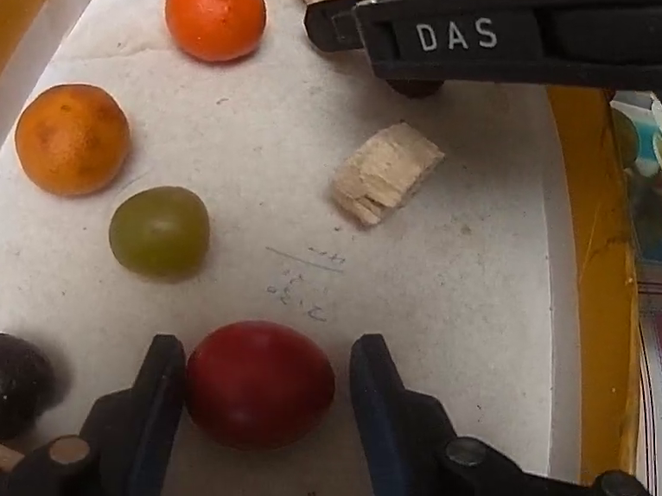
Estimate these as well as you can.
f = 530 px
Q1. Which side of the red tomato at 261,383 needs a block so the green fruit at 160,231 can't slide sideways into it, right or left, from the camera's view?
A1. Left.

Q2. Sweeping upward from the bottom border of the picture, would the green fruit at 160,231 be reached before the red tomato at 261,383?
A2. No.

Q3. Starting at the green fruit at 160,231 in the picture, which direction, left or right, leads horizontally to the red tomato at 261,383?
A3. Right.

